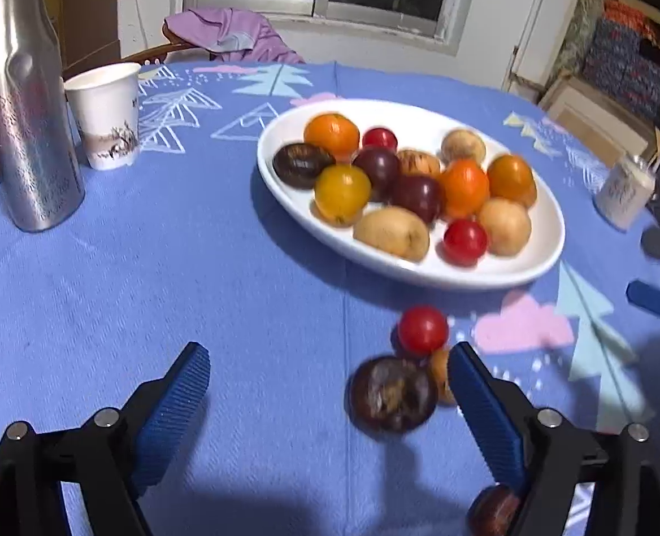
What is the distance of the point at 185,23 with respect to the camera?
796mm

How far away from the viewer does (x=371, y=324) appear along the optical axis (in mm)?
192

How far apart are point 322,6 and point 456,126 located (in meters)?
1.184

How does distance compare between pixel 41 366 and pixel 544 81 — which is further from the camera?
pixel 544 81

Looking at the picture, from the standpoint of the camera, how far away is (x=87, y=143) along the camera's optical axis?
0.232 metres

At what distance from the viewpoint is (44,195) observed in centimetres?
18.3

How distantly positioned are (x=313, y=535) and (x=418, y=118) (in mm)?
369

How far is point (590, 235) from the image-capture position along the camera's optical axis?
0.995ft

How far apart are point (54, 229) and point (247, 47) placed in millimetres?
896

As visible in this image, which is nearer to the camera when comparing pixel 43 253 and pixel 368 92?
pixel 43 253

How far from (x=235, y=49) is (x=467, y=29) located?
957 millimetres

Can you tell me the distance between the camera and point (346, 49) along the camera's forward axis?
1.168m

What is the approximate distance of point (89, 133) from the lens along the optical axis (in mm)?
223

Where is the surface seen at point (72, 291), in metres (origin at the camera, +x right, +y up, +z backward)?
(-0.157, -0.016, -0.169)

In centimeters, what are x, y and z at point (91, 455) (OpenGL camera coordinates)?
(-5.1, -4.1, -5.3)

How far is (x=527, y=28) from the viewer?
3.470ft

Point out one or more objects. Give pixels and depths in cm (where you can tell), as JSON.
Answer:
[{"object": "small tan fruit", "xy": [441, 374]}, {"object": "red cherry tomato", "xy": [421, 330], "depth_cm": 16.9}, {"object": "dark wrinkled fruit", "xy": [394, 403], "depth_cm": 14.1}]

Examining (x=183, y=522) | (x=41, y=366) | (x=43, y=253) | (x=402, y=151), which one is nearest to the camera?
(x=183, y=522)
